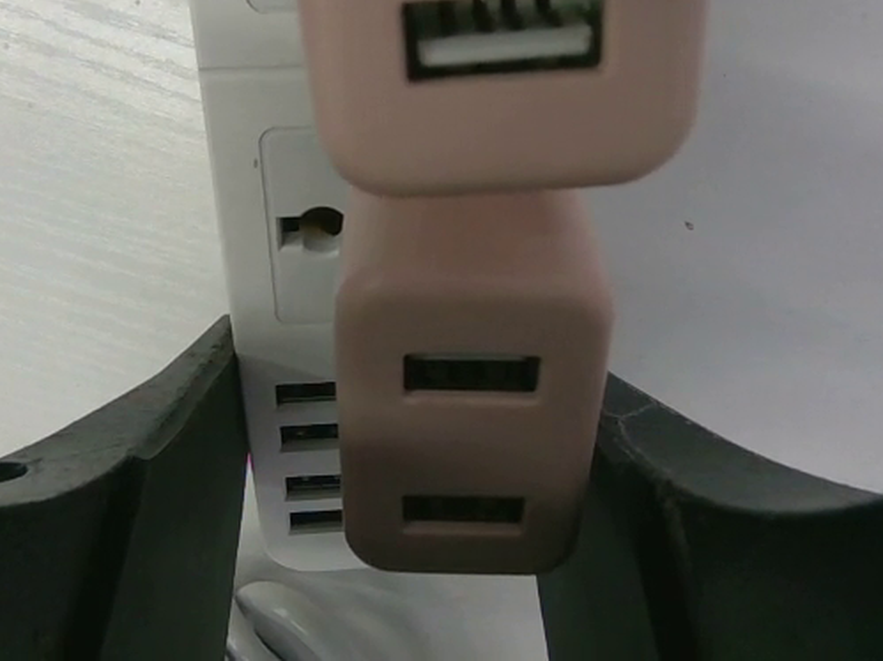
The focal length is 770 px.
Give me the range from the camera to the white power strip. In inches, please. Answer in JSON.
=> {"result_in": 4.3}
Lateral offset, tool tip to the white power strip? In inches, please. Answer in JSON. Use signs: + is left.
=> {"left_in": 0.6}
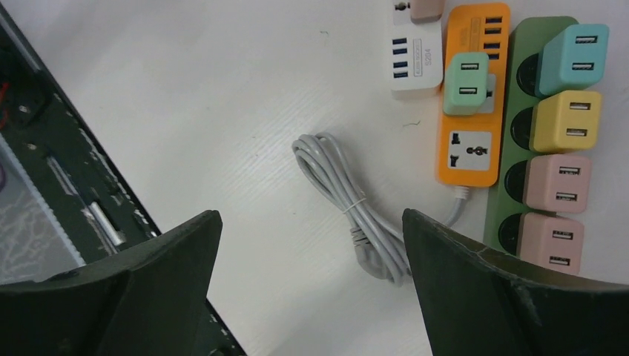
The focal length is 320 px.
Give me the range from the camera to the teal plug located at (468, 70). In inches, please. Answer in JSON.
=> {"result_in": 9.2}
Lateral offset, tool tip to the teal plug located at (468, 70)? In inches, please. Answer in JSON. Use signs: + is left.
=> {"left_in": -4.6}
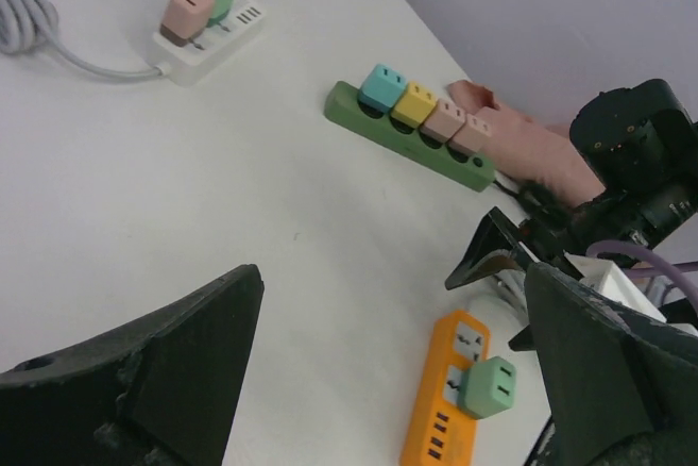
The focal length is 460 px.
Give me the range from the camera to the orange plastic power strip. In inches, please. Answer in JSON.
=> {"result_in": 14.6}
Lateral offset, tool tip to the orange plastic power strip? In inches, please. Answer in JSON. Count left as positive.
=> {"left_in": -1.4}
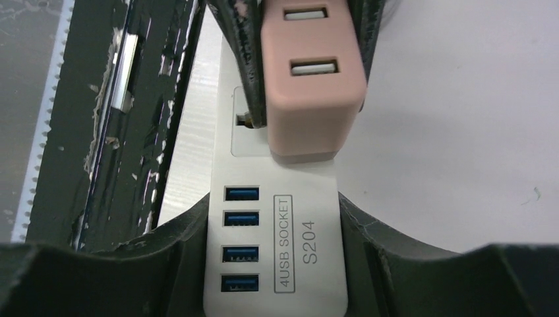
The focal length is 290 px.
Give me the range from the camera to the white power strip located at (276, 265). In inches, please. Answer in JSON.
=> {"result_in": 3.9}
Lateral offset, tool tip to the plug located at (315, 80)? In inches, please. Answer in JSON. Use signs: + is left.
=> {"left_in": -0.4}
